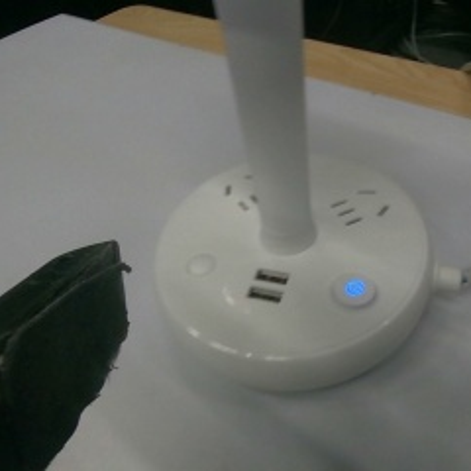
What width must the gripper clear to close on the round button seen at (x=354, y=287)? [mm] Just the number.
16

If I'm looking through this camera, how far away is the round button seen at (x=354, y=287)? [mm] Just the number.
159

